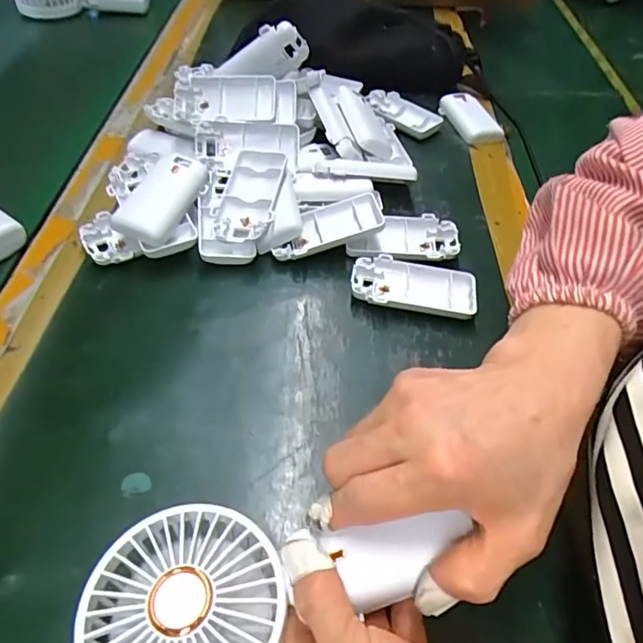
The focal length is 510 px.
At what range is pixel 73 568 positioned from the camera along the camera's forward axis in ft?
0.853

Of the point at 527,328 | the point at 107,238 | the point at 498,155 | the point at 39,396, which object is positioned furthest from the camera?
the point at 498,155

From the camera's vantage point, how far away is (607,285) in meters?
0.251

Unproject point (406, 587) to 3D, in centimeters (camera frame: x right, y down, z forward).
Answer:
(3.7, 11.5, 22.0)

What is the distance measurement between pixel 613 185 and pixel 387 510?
0.236m

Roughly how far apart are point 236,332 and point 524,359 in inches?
8.12

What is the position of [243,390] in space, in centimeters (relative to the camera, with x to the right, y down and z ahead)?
(-5.1, 4.5, 33.5)

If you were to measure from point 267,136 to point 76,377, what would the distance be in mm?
281

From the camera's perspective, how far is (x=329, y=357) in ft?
1.176

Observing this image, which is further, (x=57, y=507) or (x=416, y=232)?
(x=416, y=232)

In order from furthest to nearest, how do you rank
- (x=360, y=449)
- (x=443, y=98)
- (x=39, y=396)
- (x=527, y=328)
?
1. (x=443, y=98)
2. (x=39, y=396)
3. (x=527, y=328)
4. (x=360, y=449)

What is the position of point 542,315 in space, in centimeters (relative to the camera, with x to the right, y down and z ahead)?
(11.1, -0.3, 25.6)

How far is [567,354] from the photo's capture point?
234mm

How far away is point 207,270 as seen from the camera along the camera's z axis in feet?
1.353

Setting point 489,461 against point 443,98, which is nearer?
point 489,461

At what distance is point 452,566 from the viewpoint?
206mm

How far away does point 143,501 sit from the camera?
28.7cm

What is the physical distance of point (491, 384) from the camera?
0.739 feet

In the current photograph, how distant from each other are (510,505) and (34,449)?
260 mm

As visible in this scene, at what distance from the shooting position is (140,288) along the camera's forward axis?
40.3 centimetres

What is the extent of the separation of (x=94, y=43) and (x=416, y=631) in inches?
38.54

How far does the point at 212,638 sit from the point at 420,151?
1.605 feet

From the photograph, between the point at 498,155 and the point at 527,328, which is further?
the point at 498,155
